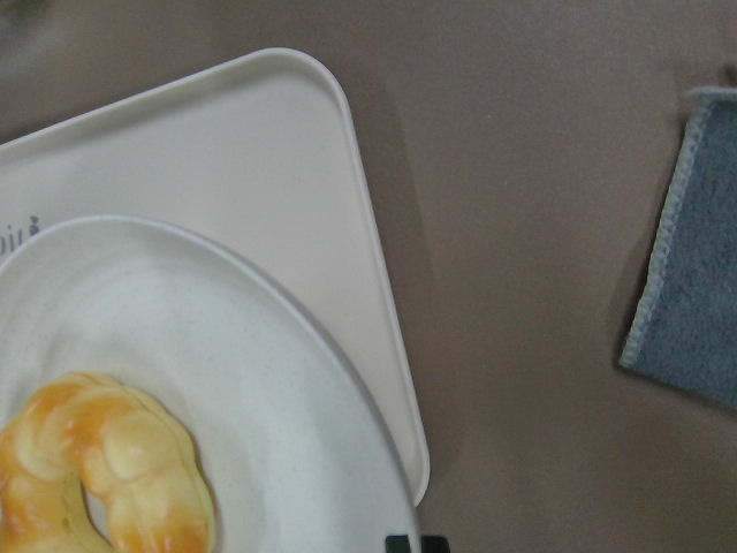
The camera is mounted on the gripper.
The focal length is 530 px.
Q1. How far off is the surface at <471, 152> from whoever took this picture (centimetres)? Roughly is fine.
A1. Around 22 cm.

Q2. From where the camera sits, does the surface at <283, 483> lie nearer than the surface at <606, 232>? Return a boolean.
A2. true

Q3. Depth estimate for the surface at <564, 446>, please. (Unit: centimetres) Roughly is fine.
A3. Looks like 23 cm.

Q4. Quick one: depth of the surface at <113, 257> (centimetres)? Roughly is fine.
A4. I'd estimate 18 cm.

